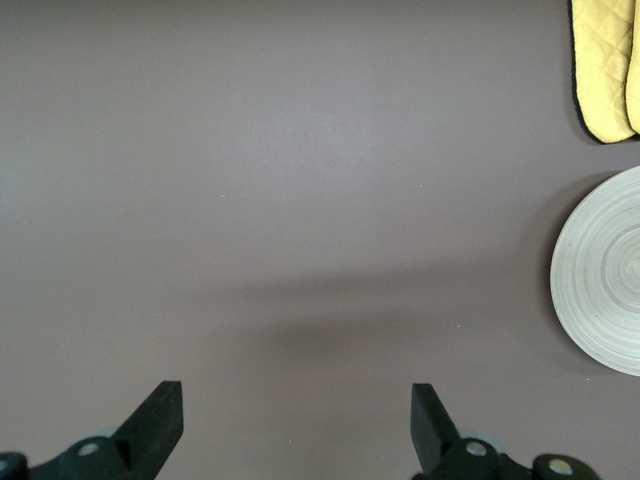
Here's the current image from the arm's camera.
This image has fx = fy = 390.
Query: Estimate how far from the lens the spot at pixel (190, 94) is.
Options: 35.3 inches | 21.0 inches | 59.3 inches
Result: 21.0 inches
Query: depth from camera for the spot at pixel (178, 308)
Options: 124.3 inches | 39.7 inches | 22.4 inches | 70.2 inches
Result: 22.4 inches
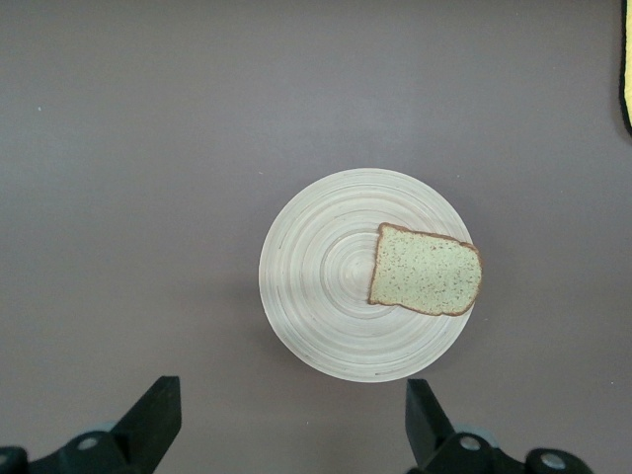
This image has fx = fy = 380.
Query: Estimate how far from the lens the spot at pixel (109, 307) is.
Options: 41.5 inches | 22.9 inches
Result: 22.9 inches
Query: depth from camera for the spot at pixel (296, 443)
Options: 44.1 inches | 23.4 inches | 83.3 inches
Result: 23.4 inches
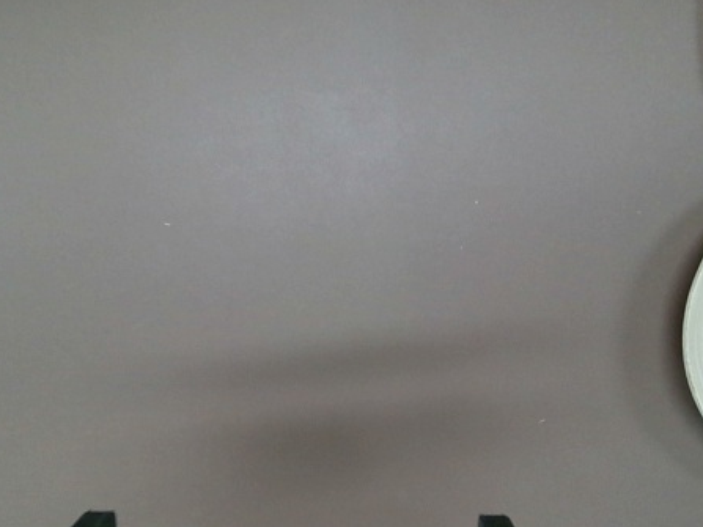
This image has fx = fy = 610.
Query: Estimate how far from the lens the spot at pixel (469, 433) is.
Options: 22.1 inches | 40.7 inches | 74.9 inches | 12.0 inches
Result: 22.1 inches
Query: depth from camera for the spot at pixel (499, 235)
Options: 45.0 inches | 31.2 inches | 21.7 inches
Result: 21.7 inches
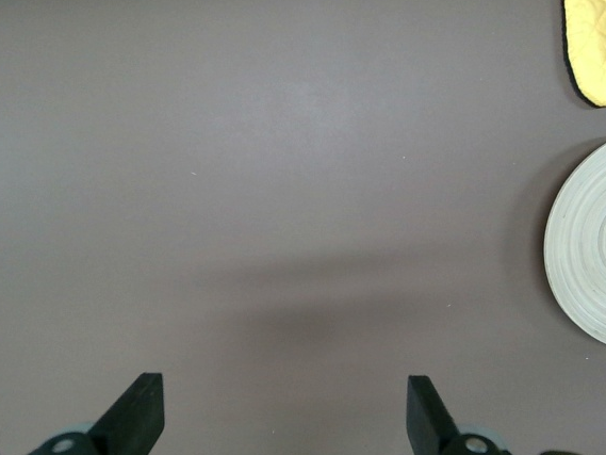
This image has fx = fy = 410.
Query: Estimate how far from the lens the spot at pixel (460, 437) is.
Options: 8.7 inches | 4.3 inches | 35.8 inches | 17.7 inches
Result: 4.3 inches
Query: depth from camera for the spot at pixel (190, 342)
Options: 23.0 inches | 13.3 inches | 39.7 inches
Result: 23.0 inches
